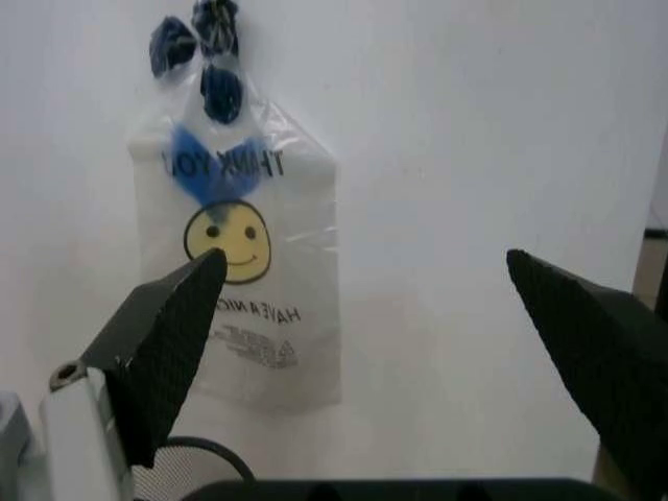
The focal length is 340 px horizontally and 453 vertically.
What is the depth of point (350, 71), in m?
0.39
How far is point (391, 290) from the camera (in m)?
0.44
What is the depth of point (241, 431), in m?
0.51
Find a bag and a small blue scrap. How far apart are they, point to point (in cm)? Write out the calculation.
Bag: at (244, 187), depth ~ 43.5 cm
Small blue scrap: at (172, 46), depth ~ 40.7 cm
Difference in the image plane ~ 14.8 cm
Depth difference = 43.5 - 40.7 = 2.8 cm
Total distance = sqrt(difference in the image plane**2 + depth difference**2) = sqrt(14.8**2 + 2.8**2) = 15.1 cm
